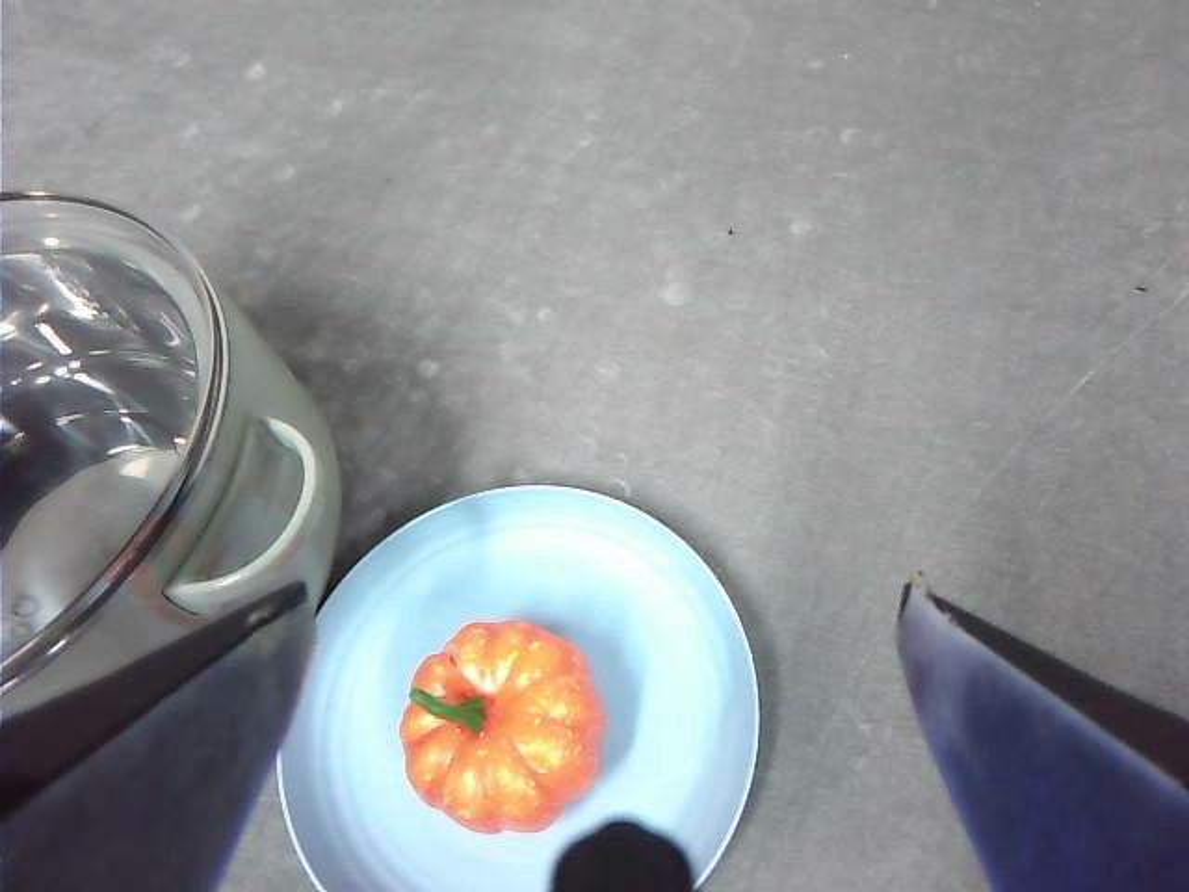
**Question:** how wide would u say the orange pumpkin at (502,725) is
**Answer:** 3.0 inches.

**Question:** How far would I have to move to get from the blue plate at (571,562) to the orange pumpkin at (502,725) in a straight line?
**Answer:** 4.0 inches.

